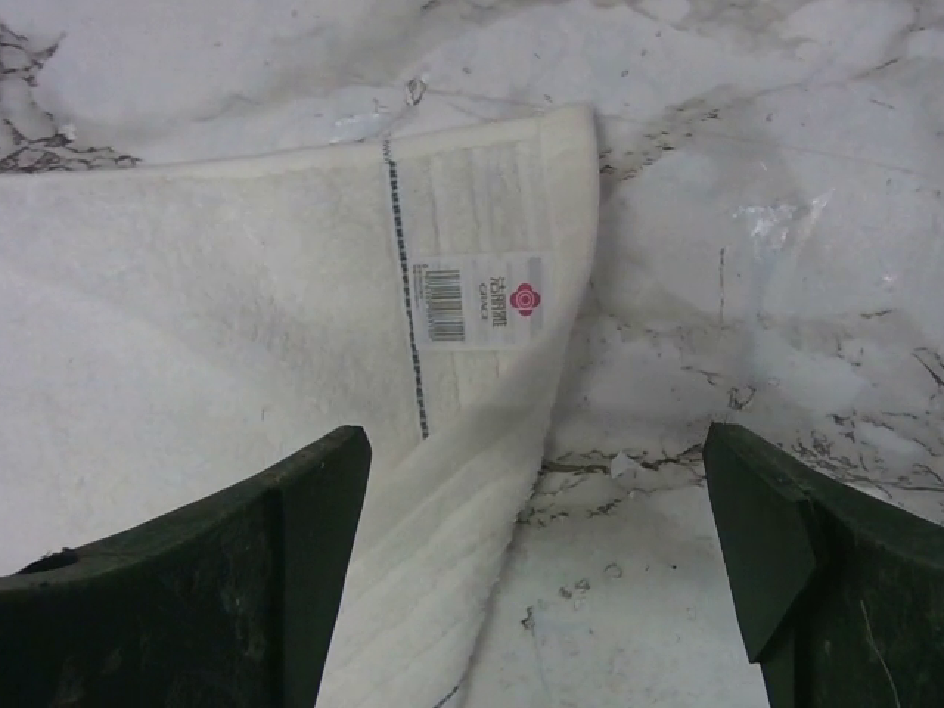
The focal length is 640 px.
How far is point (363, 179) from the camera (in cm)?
20.5
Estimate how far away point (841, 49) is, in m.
0.17
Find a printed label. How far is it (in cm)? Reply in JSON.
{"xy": [481, 294], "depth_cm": 20.4}
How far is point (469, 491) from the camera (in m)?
0.22
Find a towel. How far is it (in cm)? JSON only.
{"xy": [199, 310], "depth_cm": 22.5}
